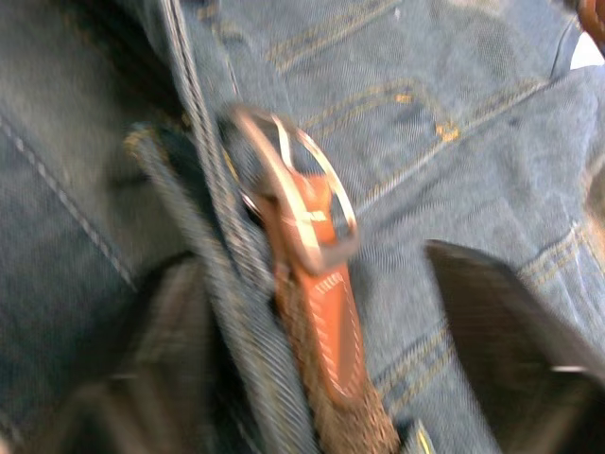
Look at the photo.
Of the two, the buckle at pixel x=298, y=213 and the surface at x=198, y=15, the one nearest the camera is the buckle at pixel x=298, y=213.
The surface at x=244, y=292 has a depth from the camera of 0.08 metres.
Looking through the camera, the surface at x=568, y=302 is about 0.18 metres away.
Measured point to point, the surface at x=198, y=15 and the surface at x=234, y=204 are 0.10 metres apart.
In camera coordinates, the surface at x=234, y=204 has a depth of 0.08 metres.
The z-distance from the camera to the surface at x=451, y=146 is 0.18 metres.
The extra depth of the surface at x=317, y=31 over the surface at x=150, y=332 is 0.11 metres.
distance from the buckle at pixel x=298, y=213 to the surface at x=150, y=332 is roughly 0.04 metres
